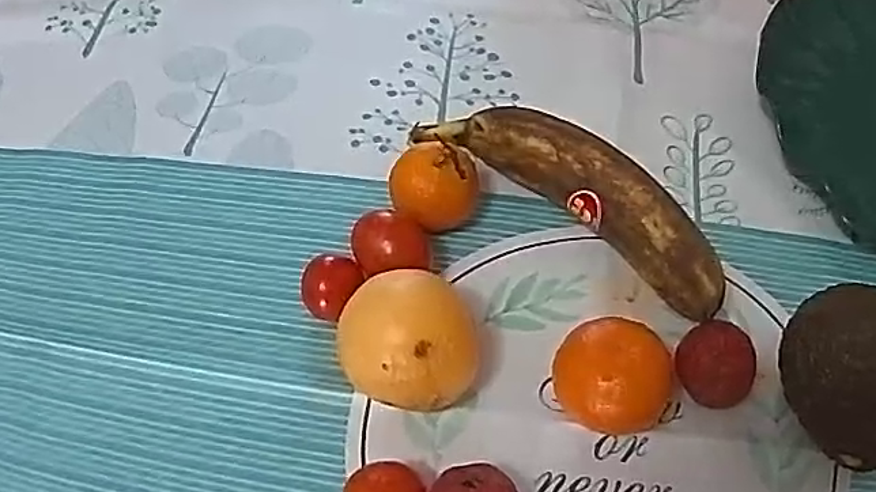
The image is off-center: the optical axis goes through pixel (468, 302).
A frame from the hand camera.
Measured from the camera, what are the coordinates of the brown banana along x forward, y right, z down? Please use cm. (36.6, 3.1, -7.2)
